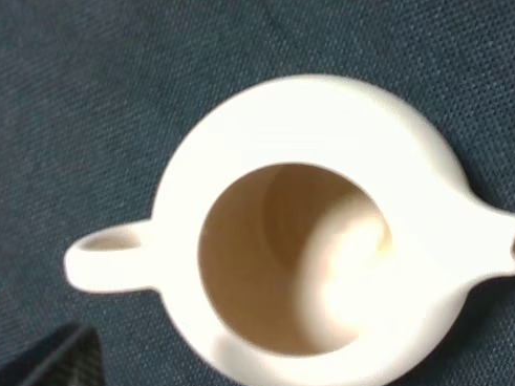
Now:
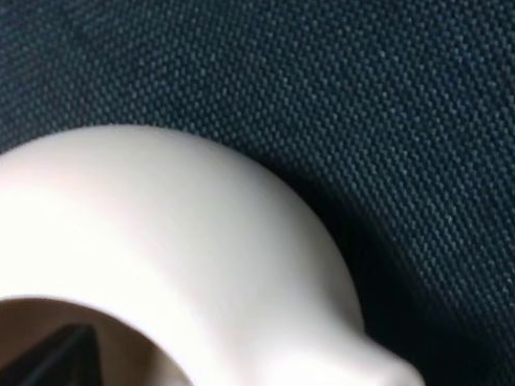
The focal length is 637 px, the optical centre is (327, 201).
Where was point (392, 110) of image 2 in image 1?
[494, 83]
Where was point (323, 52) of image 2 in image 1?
[448, 41]
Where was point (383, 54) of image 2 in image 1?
[491, 43]
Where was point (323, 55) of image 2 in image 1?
[448, 42]
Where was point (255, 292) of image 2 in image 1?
[428, 168]
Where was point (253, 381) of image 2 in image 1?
[427, 220]
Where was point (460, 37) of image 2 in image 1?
out of view
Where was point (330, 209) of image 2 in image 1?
hidden
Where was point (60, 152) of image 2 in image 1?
[298, 81]
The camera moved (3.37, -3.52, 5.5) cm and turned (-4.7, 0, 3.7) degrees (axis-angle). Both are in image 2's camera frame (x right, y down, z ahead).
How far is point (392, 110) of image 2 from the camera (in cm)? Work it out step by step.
Match in image 1: (494, 83)
Lens distortion: small
Without the rotation = (494, 83) rotated by (4.7, 0, -3.7) degrees = (487, 17)
Disparity in x = 487 − 392 = 95 px
Pixels from centre = 487 − 327 = 160 px
Depth = (focal length × move right − pixels from centre × move ahead) / disparity = (637 × 3.37 − 160 × 5.5) / 95 = (2146.69 − 880) / 95 = 1266.69 / 95 = 13.3 cm
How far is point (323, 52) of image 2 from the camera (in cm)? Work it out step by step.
Match in image 1: (448, 41)
Lens distortion: small
Without the rotation = (448, 41) rotated by (4.7, 0, -3.7) degrees = (438, -24)
Disparity in x = 438 − 323 = 115 px
Pixels from centre = 438 − 327 = 111 px
Depth = (focal length × move right − pixels from centre × move ahead) / disparity = (637 × 3.37 − 111 × 5.5) / 115 = (2146.69 − 610.5) / 115 = 1536.19 / 115 = 13.4 cm
